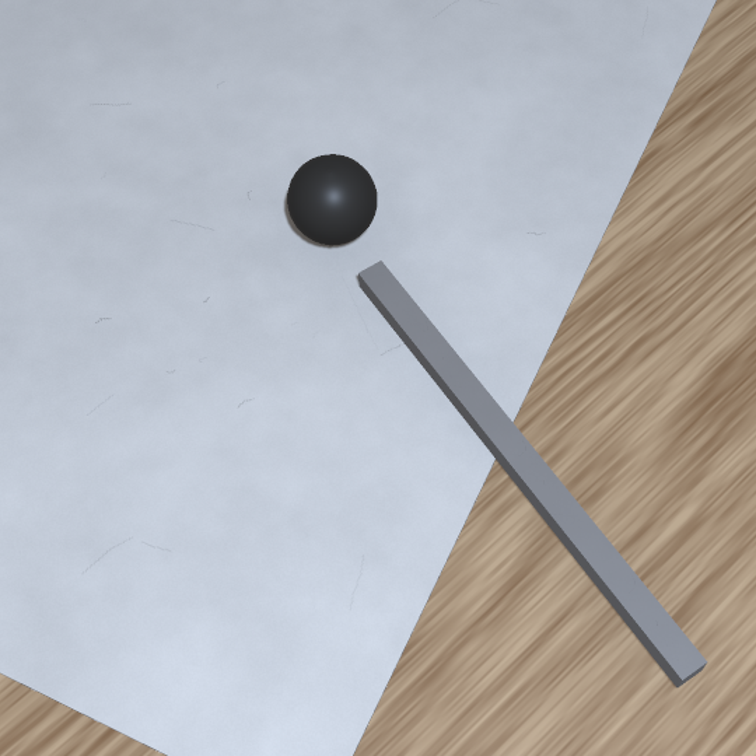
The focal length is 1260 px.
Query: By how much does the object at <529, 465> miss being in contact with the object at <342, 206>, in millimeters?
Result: 16
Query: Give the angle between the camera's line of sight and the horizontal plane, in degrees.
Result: 60
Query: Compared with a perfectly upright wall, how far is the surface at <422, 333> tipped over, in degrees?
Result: 90
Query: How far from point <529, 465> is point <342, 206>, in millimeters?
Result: 147
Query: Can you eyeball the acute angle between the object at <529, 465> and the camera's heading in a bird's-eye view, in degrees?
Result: 31
